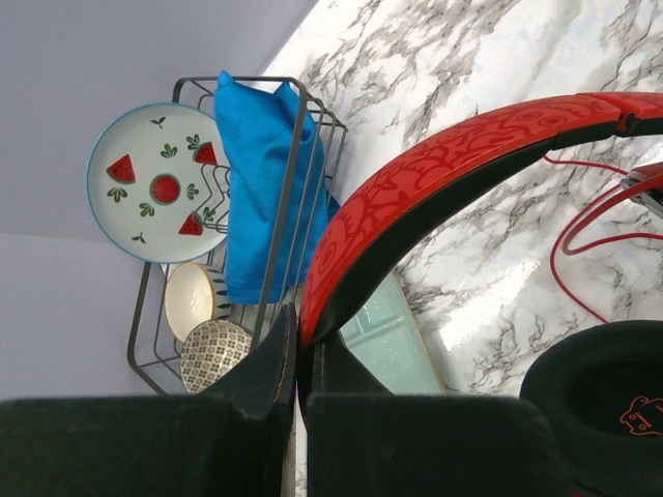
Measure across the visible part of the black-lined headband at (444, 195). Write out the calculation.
Physical size ≈ 9.2 cm
Edge pixels: (308, 278), (617, 92)
Size in the image = √((617 − 308)² + (278 − 92)²) = 361 px
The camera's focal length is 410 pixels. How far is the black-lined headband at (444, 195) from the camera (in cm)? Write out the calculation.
Distance from the camera = focal length × physical size / size in the image = 410 × 9.2 / 361 = 10.4 cm
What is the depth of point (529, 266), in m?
0.40
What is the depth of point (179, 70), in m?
0.53
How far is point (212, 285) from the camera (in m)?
0.53
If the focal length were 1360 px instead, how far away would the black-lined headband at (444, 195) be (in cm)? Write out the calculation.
Distance from the camera = focal length × physical size / size in the image = 1360 × 9.2 / 361 = 34.7 cm
